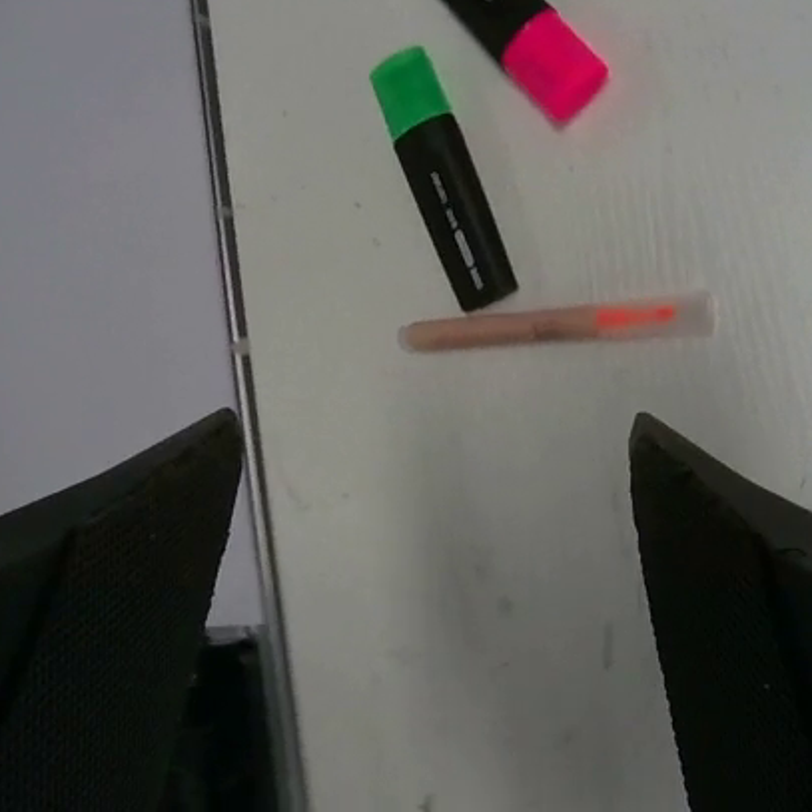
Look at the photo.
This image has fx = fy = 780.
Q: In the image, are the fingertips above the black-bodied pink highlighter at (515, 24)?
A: No.
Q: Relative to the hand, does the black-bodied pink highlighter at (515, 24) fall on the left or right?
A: Looks like right.
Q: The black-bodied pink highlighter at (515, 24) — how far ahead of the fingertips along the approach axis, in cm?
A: Roughly 19 cm ahead of the tips.
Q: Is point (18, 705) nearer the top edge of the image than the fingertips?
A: No.
